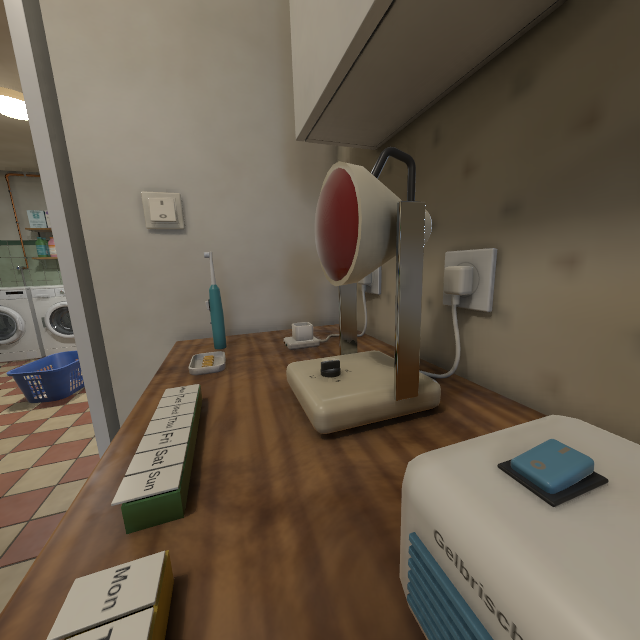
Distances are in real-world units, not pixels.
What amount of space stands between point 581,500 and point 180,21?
989mm

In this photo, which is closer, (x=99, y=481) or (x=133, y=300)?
(x=99, y=481)

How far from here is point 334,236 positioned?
29.5 cm

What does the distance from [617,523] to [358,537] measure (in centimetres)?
14.0

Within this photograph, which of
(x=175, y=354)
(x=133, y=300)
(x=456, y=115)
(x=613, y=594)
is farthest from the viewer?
(x=133, y=300)

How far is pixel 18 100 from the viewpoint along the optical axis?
1.954m

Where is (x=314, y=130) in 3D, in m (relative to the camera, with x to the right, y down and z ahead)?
(-0.010, -0.346, 0.504)

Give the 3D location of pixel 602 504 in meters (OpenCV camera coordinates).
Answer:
(0.101, 0.066, 0.098)

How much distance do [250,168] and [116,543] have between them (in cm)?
76.2

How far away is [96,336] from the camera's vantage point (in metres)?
0.701

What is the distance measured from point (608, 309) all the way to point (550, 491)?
25.5 centimetres

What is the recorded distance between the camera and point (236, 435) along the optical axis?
0.299 meters

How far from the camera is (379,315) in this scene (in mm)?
650

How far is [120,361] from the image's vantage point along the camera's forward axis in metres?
0.696

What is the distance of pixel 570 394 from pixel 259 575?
338 mm

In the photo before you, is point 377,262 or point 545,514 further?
point 377,262

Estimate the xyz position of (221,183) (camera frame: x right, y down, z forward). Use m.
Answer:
(-0.250, -0.347, 0.702)

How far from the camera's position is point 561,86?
0.909 feet

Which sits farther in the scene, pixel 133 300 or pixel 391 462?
pixel 133 300

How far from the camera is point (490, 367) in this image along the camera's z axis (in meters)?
0.383

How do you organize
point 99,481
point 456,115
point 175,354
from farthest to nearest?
1. point 175,354
2. point 456,115
3. point 99,481

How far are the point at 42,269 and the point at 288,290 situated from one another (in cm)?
459.2

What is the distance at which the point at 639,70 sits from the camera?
226 mm
